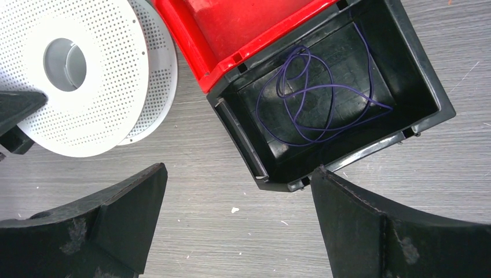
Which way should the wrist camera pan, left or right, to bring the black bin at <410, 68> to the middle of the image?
right
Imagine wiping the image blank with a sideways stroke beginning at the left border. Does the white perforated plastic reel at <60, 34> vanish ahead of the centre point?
yes
